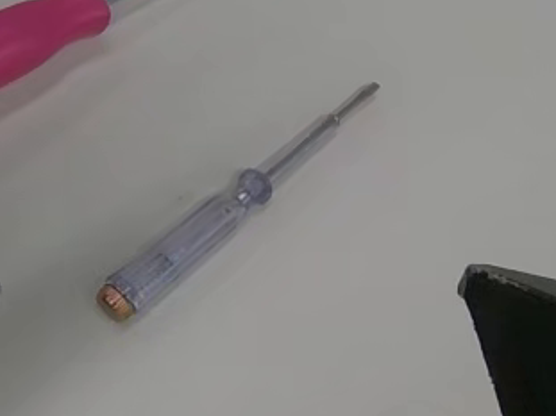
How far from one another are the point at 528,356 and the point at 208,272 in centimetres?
16.0

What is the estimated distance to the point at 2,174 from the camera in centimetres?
21.7

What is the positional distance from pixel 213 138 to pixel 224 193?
21 millimetres

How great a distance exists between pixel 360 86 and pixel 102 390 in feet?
0.511

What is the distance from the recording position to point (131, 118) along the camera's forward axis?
9.48 inches

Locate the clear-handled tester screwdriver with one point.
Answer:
[208,229]

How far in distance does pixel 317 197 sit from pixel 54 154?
9.9 cm

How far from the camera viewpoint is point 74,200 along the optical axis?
0.739 feet

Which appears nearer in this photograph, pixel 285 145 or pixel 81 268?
pixel 81 268

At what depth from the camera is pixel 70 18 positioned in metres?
0.220

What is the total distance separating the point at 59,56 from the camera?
233 millimetres

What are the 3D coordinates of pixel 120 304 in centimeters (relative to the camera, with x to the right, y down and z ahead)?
(-5.0, 3.1, 21.9)

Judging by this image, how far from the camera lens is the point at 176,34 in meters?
0.256

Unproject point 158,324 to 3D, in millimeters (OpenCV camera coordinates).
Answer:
(-40, 39, 229)

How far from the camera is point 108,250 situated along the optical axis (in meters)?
0.227

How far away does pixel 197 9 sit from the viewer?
0.262 metres
